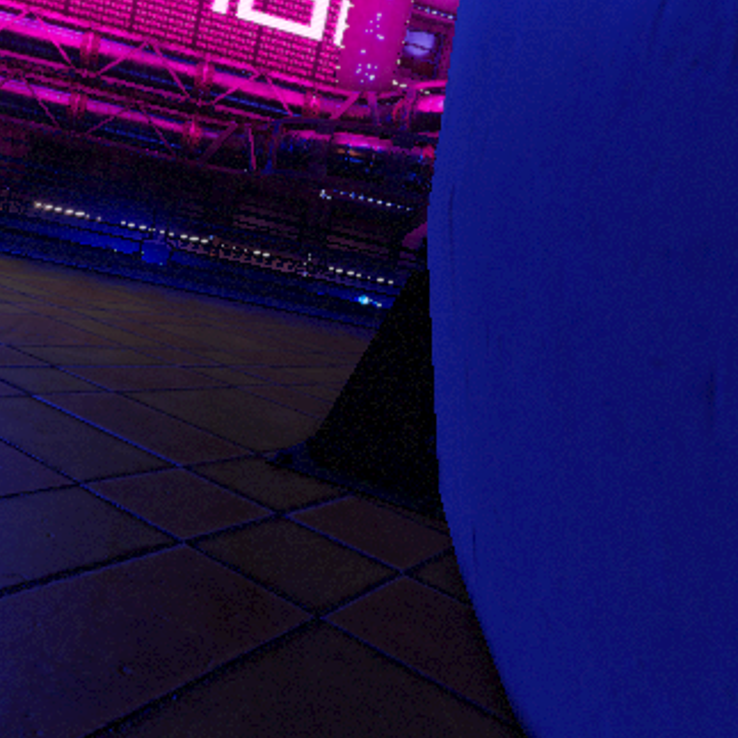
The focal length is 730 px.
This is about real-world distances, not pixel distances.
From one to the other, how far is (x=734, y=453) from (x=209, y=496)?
1785 mm

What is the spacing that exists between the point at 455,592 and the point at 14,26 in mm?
35236

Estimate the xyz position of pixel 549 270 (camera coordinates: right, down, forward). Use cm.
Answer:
(25, -14, 107)

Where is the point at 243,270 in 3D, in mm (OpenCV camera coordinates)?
(-4394, -3332, 24724)

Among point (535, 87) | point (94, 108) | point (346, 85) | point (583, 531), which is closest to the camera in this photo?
point (583, 531)

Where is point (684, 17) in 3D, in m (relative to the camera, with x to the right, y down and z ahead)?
(0.32, -0.36, 0.80)

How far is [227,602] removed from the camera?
64.6 inches

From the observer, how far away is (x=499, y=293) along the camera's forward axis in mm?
1249

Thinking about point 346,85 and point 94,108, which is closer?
point 94,108

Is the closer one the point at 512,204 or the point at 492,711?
the point at 512,204

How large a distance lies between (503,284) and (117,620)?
1.01 m

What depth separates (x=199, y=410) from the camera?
3.34 metres

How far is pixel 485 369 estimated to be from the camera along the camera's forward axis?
52.8 inches

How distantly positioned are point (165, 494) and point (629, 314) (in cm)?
166

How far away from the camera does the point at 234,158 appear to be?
1286 inches

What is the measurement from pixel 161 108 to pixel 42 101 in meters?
5.06

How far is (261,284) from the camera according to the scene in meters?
13.4

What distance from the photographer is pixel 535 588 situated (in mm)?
1214

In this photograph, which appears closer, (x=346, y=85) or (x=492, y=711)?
(x=492, y=711)

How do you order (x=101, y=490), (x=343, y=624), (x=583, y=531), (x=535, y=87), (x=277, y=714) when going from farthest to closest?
(x=101, y=490)
(x=343, y=624)
(x=277, y=714)
(x=535, y=87)
(x=583, y=531)

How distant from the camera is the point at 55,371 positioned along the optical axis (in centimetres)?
339

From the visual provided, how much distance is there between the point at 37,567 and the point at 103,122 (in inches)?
1308

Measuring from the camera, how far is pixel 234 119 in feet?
114
